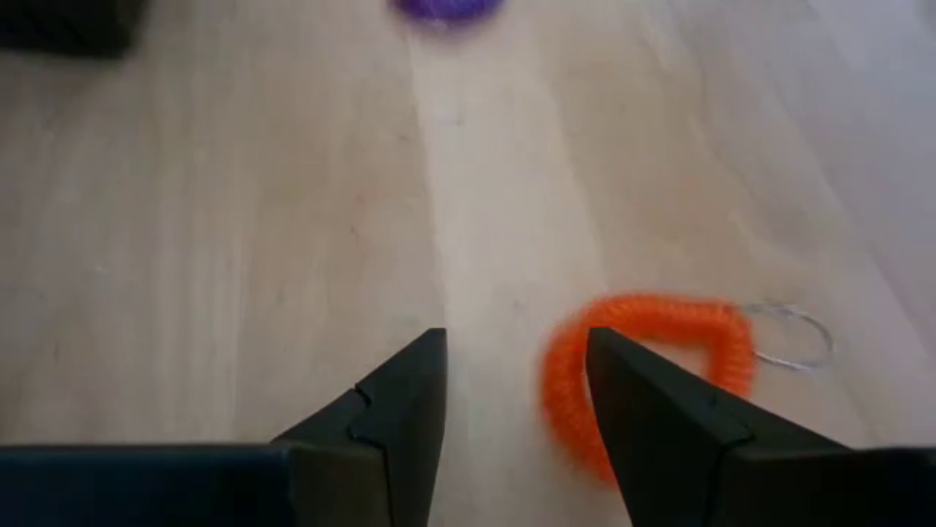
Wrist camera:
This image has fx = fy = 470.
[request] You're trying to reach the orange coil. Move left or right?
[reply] right
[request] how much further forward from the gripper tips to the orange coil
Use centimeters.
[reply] 1.7
